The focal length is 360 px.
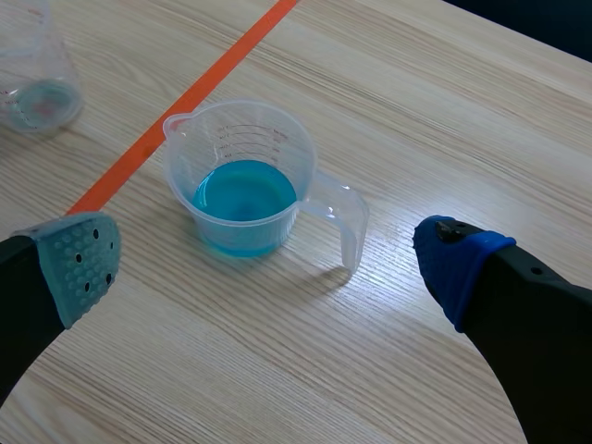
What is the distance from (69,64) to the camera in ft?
1.124

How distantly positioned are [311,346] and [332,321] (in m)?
0.024

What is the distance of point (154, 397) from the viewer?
0.783 ft

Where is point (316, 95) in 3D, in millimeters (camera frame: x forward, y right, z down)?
(367, 15, -126)

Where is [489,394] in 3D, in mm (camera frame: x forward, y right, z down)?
(260, 137, 127)

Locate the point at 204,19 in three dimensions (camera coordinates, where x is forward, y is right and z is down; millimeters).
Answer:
(400, -108, -223)

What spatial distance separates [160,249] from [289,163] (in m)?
0.121

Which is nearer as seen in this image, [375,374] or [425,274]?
[425,274]

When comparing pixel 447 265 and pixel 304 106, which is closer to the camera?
pixel 447 265

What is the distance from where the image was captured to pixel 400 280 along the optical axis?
11.46 inches

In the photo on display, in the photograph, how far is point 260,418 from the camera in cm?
23.9

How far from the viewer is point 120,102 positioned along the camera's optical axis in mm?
340

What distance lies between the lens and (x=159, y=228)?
0.949ft

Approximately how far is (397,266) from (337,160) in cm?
11.1

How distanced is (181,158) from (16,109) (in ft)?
0.644

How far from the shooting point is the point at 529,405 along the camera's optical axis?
0.074 meters

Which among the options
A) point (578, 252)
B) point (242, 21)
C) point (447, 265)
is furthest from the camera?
point (242, 21)

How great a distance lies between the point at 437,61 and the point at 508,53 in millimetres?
97

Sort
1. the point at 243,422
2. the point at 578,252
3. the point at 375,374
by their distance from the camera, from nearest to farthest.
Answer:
the point at 243,422
the point at 375,374
the point at 578,252

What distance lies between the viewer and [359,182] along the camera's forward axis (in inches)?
12.88

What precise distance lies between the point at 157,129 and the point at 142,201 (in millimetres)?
75

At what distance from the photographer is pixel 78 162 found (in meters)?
0.308

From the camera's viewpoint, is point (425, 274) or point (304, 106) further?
point (304, 106)
